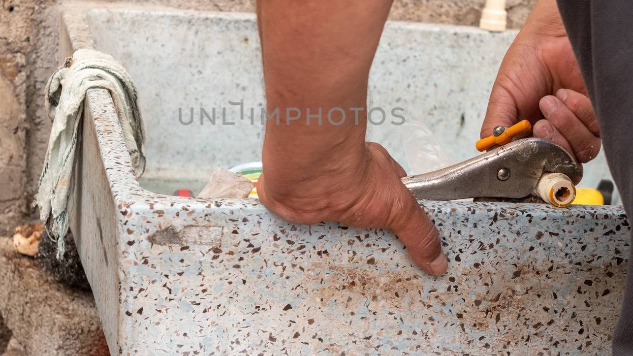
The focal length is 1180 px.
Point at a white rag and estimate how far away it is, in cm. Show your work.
Position in the image: (68, 129)
Edges: (58, 257), (107, 55)
Apparent size = sqrt((107 - 58)**2 + (257 - 55)**2) = 208 px
True size ~ 17.0 cm
Depth = focal length * true size / apparent size = 1180 * 17.0 / 208 = 96.4 cm
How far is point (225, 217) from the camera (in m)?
0.734
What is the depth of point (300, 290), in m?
0.759
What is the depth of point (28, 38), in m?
1.273
